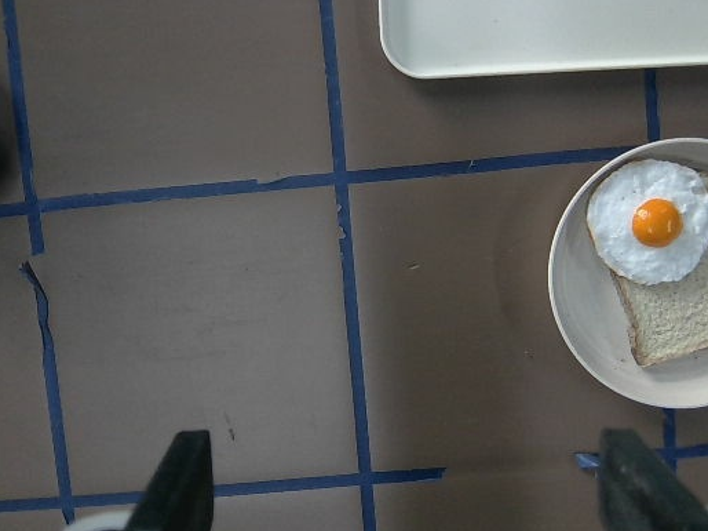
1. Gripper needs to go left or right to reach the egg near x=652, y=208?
right
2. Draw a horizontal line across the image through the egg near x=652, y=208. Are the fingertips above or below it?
below
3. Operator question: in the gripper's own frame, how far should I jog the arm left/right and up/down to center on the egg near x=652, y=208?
right: 19.9 cm, up: 3.0 cm
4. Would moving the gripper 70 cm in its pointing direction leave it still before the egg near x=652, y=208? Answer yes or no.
no
